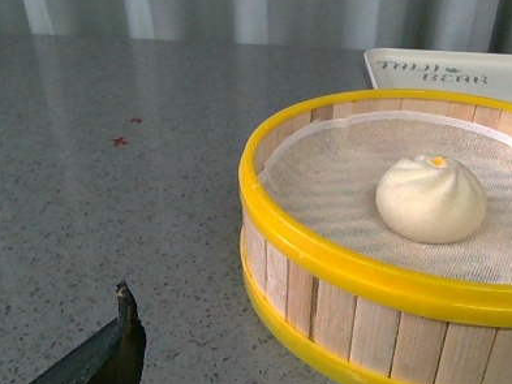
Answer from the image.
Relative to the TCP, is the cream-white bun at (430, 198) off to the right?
yep

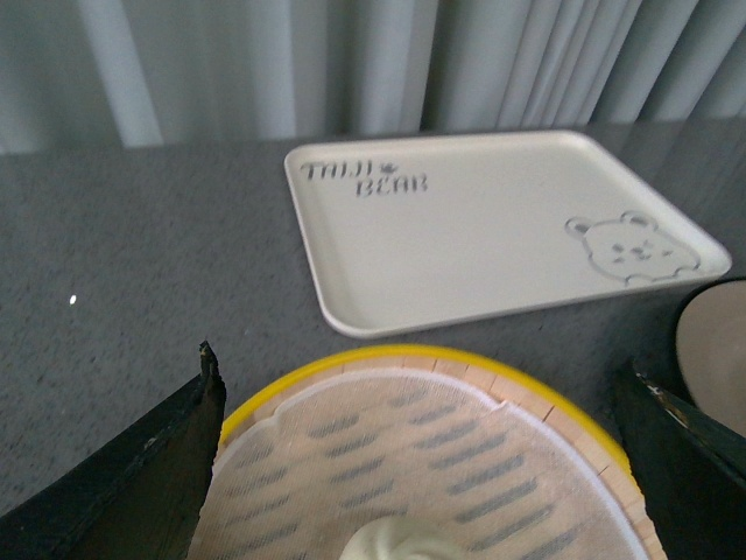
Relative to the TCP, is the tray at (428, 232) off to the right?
yep

